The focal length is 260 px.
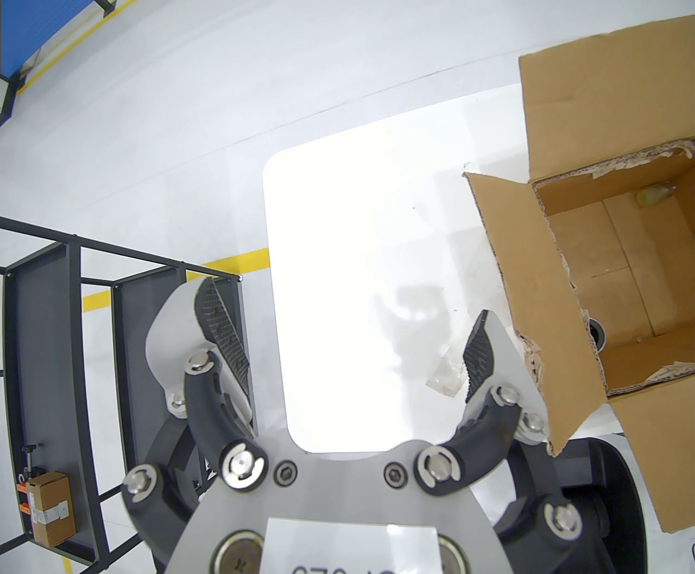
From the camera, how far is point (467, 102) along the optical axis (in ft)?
1.480

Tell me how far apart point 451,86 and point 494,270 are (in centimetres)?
113.0

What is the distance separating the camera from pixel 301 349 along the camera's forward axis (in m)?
0.483

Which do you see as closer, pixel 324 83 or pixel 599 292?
pixel 599 292

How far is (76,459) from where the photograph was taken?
57.1 centimetres

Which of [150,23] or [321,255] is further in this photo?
[150,23]

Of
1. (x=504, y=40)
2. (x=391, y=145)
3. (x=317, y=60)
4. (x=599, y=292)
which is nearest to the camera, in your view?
(x=599, y=292)

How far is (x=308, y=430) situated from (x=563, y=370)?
39.5 centimetres

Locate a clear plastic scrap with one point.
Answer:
(447,375)

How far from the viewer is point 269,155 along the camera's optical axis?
4.195 ft

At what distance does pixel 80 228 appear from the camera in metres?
1.617

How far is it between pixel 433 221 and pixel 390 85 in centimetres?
110.4

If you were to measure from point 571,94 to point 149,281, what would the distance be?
48.19 inches

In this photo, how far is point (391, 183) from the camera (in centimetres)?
47.3

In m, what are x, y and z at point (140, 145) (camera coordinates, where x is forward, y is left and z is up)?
(1.535, 1.216, 0.904)

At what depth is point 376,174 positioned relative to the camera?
0.482 meters

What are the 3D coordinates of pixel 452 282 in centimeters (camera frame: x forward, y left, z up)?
(43.0, -19.0, 1.5)

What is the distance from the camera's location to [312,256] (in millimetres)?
498
